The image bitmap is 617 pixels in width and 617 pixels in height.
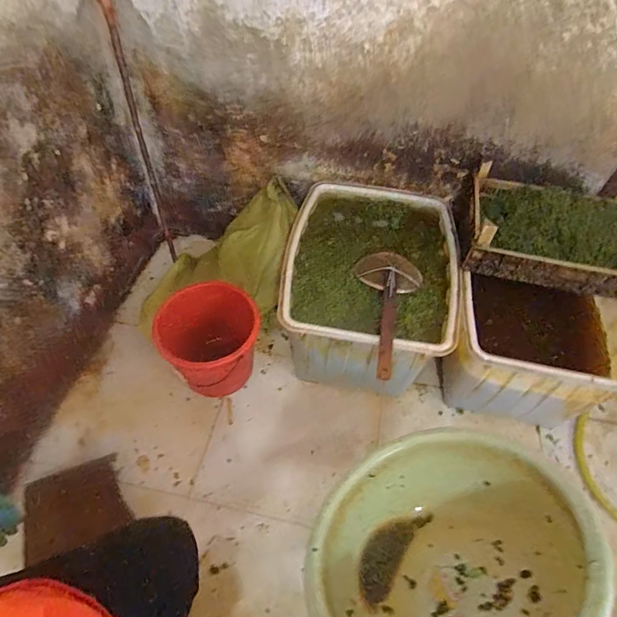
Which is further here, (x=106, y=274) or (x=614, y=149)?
(x=106, y=274)

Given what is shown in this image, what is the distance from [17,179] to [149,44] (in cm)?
65.0

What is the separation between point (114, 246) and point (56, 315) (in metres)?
0.37

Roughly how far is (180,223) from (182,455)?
1061mm

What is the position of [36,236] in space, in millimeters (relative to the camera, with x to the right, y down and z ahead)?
(-837, -220, 1259)

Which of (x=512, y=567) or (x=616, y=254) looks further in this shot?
(x=616, y=254)

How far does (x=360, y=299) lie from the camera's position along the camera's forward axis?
1320mm

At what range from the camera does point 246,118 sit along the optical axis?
5.078 ft

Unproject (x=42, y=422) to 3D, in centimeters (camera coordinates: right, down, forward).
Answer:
(-95.9, 41.0, 147.3)

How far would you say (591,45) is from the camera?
1.17 metres

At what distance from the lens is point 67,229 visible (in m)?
1.38

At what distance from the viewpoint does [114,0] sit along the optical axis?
127.5cm

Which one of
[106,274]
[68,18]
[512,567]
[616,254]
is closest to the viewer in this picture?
[512,567]

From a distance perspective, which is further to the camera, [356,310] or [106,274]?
[106,274]

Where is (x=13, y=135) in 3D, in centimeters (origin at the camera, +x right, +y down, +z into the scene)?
(-79.4, -46.5, 109.8)

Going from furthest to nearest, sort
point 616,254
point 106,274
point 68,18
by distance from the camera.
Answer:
point 106,274 > point 616,254 > point 68,18

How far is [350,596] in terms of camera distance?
60.4cm

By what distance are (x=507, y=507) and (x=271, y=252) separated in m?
1.31

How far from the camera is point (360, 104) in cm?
140.9

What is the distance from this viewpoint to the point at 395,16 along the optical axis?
1207mm

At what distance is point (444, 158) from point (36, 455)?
1.79 meters

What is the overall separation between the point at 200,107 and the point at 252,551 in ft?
5.12

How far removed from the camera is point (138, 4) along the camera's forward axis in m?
1.28
